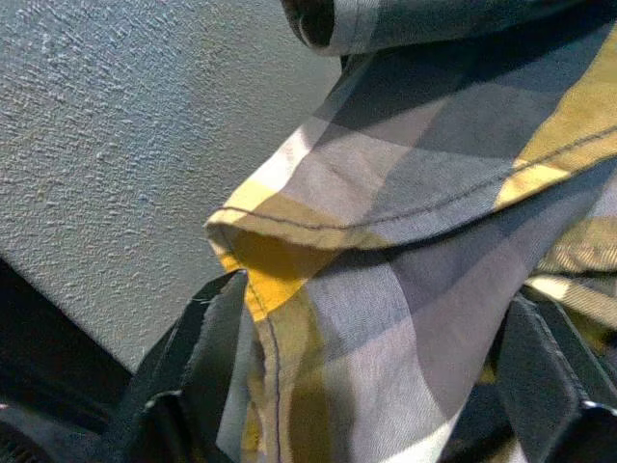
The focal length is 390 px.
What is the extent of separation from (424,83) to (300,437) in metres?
0.106

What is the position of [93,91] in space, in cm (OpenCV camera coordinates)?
(-9.5, -6.1, 17.0)

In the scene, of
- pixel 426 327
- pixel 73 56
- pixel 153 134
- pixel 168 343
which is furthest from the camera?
pixel 153 134

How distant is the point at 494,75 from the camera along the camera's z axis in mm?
111

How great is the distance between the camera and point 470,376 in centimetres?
9.4

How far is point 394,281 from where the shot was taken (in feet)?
0.345

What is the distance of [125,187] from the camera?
0.197m

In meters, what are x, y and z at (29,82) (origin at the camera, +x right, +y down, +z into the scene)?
(-0.107, -0.056, 0.149)

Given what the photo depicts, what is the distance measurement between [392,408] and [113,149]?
16.7 centimetres

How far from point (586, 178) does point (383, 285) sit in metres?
0.055

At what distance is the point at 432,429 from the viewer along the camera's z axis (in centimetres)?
9.4

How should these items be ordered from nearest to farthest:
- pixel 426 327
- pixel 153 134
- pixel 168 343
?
1. pixel 168 343
2. pixel 426 327
3. pixel 153 134

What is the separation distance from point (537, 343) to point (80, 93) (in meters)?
0.186

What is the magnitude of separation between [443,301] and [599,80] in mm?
69

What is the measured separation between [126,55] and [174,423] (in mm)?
170

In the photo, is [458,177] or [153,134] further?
[153,134]

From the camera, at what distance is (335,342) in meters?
0.104

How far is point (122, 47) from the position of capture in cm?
17.8

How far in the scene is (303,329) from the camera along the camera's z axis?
107mm

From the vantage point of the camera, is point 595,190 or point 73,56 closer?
point 595,190

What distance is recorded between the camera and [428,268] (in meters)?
0.102

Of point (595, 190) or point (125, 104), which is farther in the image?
point (125, 104)

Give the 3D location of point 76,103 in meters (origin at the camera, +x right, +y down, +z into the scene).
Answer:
(-0.099, -0.053, 0.165)
